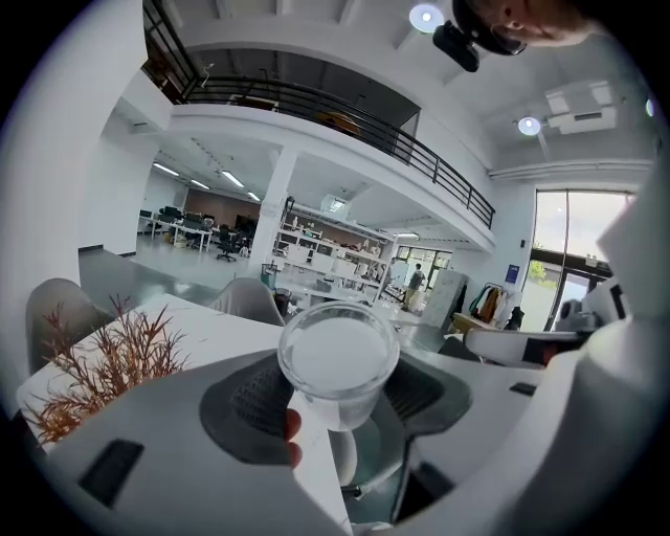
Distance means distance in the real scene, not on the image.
Measured point to point, pixel x=466, y=269 and pixel x=266, y=215 are 5.22 m apart.
The estimated depth of pixel x=246, y=316 from the camera is 0.86 m.
With pixel x=266, y=215 set to zero depth, pixel x=470, y=271 sits at 1.73 m.
The distance between the lens and pixel x=265, y=140 is 1.78 m.
The camera sees pixel x=466, y=269 at a depth of 3.89 m.
Pixel x=258, y=239 and pixel x=400, y=141 differ in depth, and the closer of them is pixel x=258, y=239.
The distance of pixel x=258, y=239 from pixel x=470, y=271 is about 5.27 m.
The distance of pixel x=246, y=316 from pixel x=265, y=140 is about 2.34 m.
